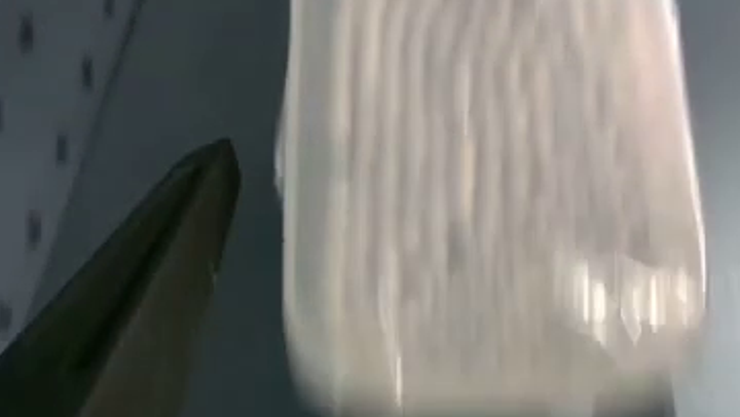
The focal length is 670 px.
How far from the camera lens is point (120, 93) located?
0.23m

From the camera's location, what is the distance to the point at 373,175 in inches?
4.48

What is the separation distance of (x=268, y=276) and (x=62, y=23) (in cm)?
9.4

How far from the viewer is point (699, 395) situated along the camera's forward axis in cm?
16.0

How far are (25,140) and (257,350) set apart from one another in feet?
0.29

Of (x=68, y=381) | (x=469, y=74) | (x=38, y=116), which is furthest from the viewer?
(x=38, y=116)

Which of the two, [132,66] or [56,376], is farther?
[132,66]

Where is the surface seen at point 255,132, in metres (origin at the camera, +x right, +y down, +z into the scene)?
(-0.036, -0.024, 0.220)

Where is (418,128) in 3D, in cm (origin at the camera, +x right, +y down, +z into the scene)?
(0.8, -1.4, 11.5)

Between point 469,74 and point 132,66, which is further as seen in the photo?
point 132,66

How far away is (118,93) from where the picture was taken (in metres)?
0.23

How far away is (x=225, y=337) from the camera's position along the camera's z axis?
20.4 centimetres

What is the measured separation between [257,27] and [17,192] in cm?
8.9

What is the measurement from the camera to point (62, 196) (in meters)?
0.21

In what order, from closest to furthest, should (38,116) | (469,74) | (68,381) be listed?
(68,381) → (469,74) → (38,116)

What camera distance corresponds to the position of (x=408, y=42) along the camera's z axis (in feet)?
0.39

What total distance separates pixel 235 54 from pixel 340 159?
5.13 inches

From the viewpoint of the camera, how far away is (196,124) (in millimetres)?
228

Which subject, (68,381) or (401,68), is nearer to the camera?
(68,381)

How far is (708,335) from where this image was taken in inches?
6.39

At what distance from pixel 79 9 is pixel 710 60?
184 mm

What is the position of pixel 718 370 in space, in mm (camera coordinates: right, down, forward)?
(87, 41, 160)
